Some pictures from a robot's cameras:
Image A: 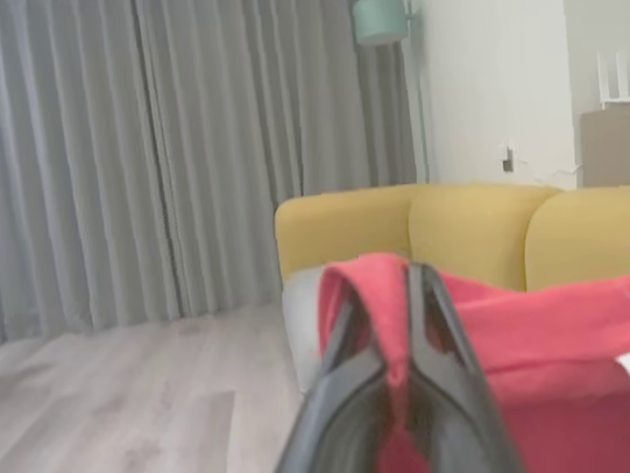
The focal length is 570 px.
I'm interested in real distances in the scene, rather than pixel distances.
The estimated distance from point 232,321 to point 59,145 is 4.6 feet.
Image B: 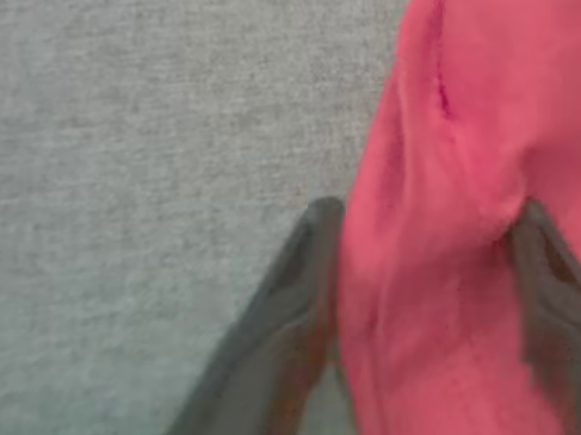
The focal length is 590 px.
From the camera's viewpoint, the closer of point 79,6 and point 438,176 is point 438,176.
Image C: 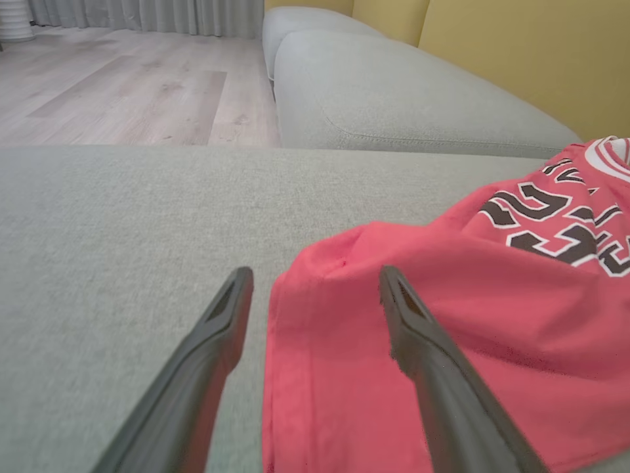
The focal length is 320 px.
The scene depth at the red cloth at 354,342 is 0.5 feet.
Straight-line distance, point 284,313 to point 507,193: 0.6 feet.
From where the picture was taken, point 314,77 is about 2.4 feet away.
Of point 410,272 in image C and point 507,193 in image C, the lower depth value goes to point 410,272 in image C.
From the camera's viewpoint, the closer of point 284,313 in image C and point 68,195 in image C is point 284,313 in image C.
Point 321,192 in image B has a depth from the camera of 0.3 feet.
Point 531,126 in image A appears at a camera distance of 6.5 feet.
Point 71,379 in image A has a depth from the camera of 8.7 feet.
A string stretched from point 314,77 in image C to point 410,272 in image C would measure 2.4 feet.
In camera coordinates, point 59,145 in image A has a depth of 11.1 feet.
